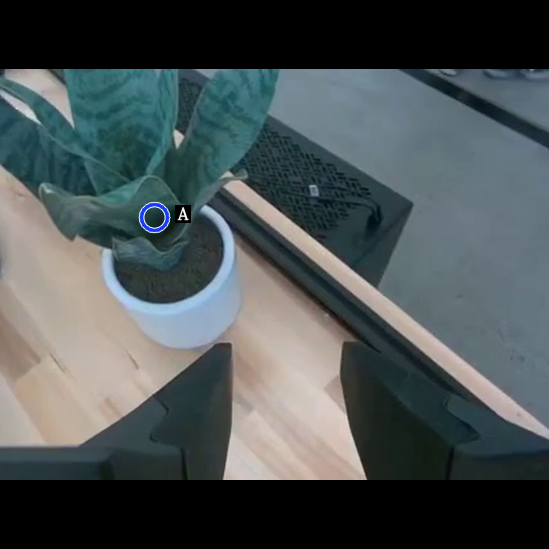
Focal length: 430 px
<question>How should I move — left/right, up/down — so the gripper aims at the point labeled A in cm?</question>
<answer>5.8 cm to the left, 1.2 cm up</answer>
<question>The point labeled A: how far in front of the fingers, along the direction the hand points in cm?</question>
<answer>12.1 cm</answer>
